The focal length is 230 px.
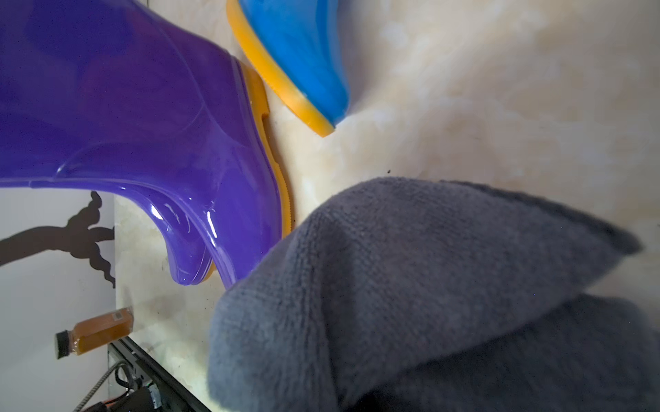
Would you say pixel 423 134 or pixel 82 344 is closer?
pixel 423 134

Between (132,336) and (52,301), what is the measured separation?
22.1 centimetres

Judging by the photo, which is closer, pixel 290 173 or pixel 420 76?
pixel 420 76

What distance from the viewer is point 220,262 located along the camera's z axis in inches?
8.51

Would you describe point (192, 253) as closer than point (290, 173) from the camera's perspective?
No

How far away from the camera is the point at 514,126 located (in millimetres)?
133

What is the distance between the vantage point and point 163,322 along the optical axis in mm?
402

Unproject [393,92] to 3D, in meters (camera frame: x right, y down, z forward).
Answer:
(0.052, -0.074, 0.171)

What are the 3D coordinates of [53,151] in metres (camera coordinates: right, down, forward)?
(-0.151, -0.025, 0.129)

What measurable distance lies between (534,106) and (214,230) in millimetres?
239

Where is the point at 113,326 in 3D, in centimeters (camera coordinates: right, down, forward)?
(-41.9, 23.8, 46.3)

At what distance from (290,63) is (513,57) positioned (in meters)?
0.129

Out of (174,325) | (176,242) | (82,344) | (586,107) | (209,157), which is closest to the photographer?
(586,107)

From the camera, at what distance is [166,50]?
175 mm

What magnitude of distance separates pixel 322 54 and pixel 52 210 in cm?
73.0

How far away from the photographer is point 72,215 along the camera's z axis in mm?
547

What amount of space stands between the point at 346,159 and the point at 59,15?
7.50 inches

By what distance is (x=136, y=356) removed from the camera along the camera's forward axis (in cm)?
45.7

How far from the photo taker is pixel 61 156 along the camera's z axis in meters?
0.131

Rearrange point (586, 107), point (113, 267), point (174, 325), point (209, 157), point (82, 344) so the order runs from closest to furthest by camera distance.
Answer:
point (586, 107) < point (209, 157) < point (174, 325) < point (82, 344) < point (113, 267)

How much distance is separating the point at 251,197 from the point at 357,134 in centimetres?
10.6

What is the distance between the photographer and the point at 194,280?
28.0 centimetres

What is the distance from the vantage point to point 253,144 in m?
0.214
